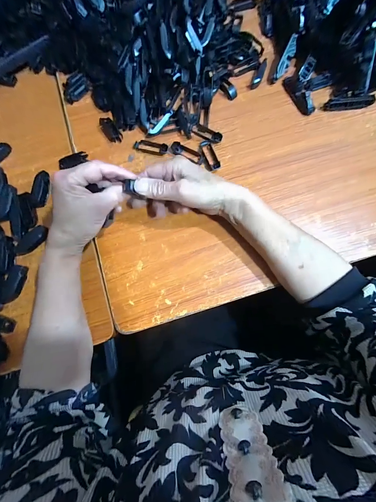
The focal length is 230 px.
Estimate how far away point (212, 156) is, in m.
0.364
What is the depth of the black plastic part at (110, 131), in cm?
37.7
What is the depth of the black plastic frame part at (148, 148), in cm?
37.3
